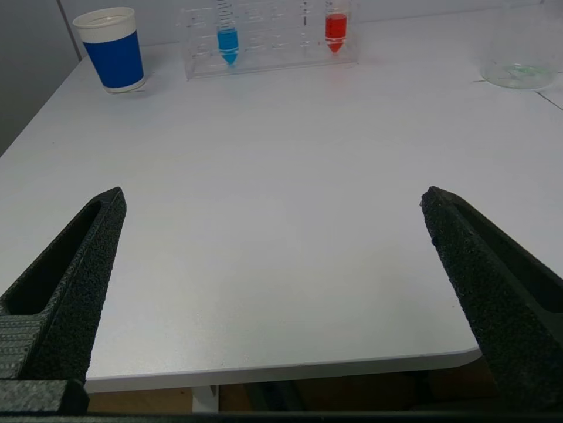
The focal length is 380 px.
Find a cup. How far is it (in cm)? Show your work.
Position in the image: (106, 25)
Endpoints: (88, 54), (139, 46)
Size in the image = sqrt((139 - 88)^2 + (54 - 46)^2) = 52 px
Physical size: about 6.6 cm
Distance from the camera = focal length * physical size / size in the image = 380 * 6.6 / 52 = 48.2 cm
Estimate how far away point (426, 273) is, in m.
0.25
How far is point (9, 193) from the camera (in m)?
0.37
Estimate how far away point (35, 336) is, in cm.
6.8
